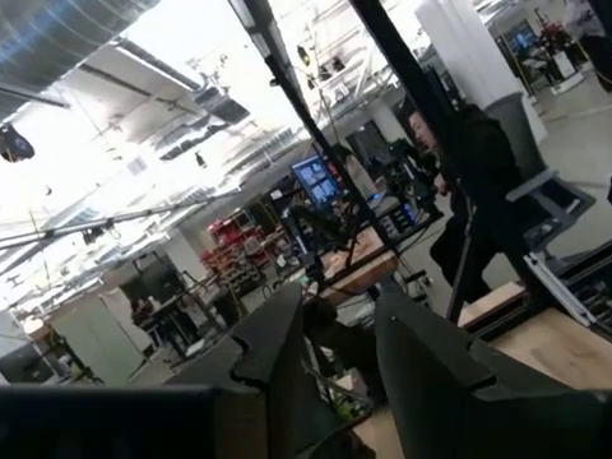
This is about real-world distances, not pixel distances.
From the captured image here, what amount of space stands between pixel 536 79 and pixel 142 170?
16.453 feet

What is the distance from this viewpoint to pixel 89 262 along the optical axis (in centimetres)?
487.0

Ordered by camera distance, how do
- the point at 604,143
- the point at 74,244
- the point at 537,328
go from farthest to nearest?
the point at 74,244 → the point at 604,143 → the point at 537,328

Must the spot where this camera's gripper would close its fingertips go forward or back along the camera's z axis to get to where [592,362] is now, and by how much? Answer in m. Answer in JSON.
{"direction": "forward", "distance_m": 0.491}

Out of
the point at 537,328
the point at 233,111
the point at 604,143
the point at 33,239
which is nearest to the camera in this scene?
the point at 537,328

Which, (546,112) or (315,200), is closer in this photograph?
(315,200)

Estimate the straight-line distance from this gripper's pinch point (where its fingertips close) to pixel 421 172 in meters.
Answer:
2.122

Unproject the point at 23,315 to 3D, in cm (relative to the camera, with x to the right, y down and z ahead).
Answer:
(-303.5, 92.6, 439.9)

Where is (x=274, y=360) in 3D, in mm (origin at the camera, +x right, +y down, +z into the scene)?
(-5, 20, 64)

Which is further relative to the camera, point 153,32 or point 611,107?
point 611,107

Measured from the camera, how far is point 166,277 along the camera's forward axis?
16.981 feet

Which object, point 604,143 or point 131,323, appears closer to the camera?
point 604,143

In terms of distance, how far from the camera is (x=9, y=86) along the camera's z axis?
242.6 centimetres

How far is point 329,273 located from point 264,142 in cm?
371.4

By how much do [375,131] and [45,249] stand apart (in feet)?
13.402

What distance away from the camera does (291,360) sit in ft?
0.251

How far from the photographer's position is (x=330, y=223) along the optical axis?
243.7cm

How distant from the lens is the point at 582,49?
4792 mm

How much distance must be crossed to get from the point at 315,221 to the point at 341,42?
3343 mm

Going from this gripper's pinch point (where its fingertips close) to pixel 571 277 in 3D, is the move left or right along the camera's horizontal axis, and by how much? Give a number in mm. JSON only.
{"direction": "right", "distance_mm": 507}

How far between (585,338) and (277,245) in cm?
482.3

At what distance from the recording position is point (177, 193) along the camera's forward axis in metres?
5.308

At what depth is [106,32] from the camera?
92.47 inches

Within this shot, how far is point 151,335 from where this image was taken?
4.933m

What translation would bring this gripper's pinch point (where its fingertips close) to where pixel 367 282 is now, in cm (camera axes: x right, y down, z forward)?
(26.5, 21.6, 173.4)

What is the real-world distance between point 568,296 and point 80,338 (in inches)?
195.58

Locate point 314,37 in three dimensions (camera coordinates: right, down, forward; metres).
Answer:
(0.098, -2.256, 4.859)
